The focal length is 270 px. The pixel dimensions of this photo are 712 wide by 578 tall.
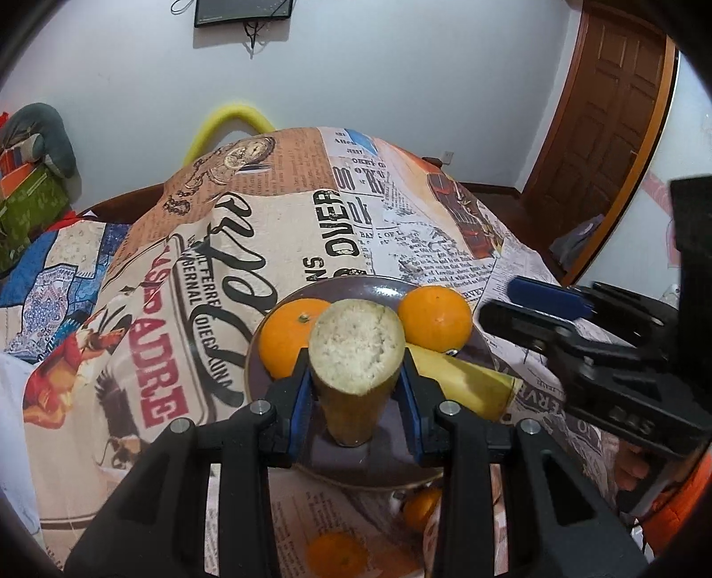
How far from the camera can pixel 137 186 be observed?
97.3cm

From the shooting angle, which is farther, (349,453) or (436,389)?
(349,453)

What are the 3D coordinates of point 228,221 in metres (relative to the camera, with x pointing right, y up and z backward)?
(-0.152, 0.077, -0.291)

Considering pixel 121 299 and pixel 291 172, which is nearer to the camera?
pixel 121 299

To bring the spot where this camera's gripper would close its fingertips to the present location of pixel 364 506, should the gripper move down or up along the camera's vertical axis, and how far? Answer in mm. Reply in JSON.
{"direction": "down", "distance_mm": 107}

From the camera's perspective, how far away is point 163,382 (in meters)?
0.160

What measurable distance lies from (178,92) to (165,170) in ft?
1.308

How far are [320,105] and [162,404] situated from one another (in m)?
1.344

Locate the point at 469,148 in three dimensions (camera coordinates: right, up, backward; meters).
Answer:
(0.759, 0.935, -1.565)

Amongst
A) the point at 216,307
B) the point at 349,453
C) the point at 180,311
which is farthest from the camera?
the point at 216,307

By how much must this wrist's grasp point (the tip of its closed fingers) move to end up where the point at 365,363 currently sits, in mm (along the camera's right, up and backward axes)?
(3, 11, 47)

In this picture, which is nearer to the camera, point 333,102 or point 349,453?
point 349,453

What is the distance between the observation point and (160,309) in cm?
19.4

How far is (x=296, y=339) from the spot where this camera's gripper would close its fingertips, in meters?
0.050

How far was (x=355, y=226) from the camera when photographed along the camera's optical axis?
34.9 centimetres

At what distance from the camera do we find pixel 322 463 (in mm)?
138

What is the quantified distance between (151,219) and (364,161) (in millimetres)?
390

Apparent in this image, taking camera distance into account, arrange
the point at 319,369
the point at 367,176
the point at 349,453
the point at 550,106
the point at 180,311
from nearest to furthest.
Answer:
the point at 319,369 < the point at 349,453 < the point at 180,311 < the point at 367,176 < the point at 550,106

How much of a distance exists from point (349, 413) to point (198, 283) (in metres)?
0.210

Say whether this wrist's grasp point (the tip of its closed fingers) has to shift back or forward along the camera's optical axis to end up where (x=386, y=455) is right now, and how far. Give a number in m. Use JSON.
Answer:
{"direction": "forward", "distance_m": 0.023}

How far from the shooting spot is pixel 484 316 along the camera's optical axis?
5.07 inches

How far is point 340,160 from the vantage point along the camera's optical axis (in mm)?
437

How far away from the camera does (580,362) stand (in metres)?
0.076

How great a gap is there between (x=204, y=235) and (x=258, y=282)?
0.305 ft

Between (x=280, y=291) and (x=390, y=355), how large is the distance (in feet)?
0.654

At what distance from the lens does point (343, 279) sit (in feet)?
0.879

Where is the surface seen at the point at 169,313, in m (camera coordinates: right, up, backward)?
(-0.164, -0.023, -0.198)
